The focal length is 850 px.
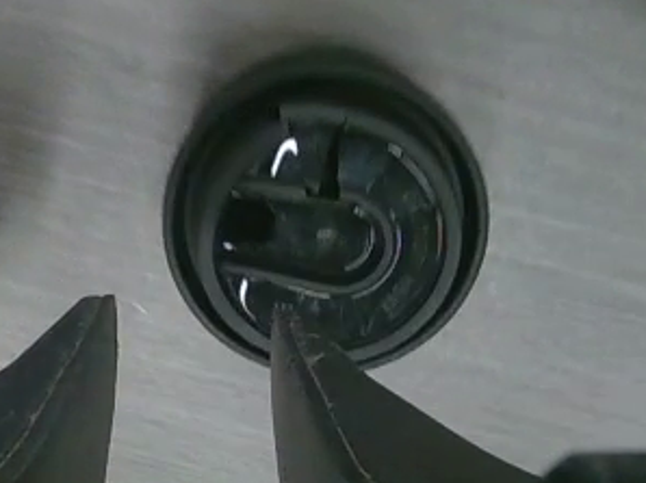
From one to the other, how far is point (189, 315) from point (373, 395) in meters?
0.19

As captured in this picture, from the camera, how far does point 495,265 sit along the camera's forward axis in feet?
0.94

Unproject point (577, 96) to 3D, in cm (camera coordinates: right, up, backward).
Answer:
(7.7, 4.4, -27.0)

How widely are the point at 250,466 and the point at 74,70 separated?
0.15 metres

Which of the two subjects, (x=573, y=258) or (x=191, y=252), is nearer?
(x=191, y=252)

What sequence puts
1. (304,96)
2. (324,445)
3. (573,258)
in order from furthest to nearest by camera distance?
(573,258) > (304,96) > (324,445)

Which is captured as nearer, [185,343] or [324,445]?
[324,445]

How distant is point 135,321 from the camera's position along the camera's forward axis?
0.28 metres

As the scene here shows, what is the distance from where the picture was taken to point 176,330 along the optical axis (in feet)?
0.94

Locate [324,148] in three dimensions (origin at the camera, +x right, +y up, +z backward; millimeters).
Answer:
(0, 24, -217)

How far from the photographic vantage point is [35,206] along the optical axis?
26.9cm

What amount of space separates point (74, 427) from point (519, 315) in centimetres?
21.0

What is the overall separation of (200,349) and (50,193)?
73 millimetres

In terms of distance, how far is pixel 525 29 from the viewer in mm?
263

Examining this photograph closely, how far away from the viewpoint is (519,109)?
0.27m

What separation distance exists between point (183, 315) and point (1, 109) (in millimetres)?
90

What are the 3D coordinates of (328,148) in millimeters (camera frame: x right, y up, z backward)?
(1, 24, -218)

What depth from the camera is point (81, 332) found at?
0.402 feet

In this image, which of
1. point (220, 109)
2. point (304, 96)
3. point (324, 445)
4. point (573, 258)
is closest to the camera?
point (324, 445)

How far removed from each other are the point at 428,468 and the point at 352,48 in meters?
0.20

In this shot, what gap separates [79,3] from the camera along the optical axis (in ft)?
0.82

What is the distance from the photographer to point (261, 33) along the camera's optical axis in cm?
25.7

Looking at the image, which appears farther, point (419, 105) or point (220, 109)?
point (220, 109)
